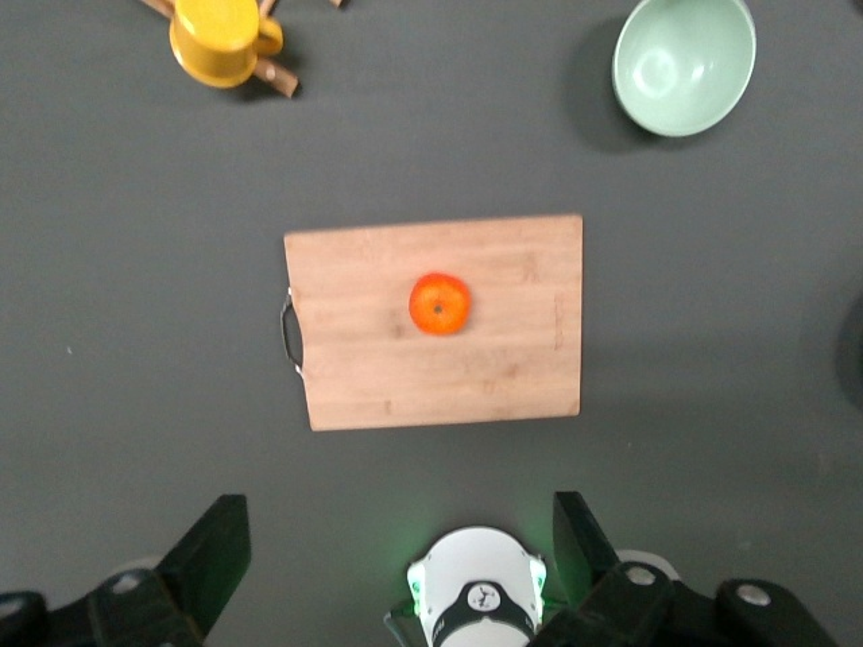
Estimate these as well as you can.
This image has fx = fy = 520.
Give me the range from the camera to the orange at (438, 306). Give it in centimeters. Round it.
54 centimeters
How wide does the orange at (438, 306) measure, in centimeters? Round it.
6 centimeters
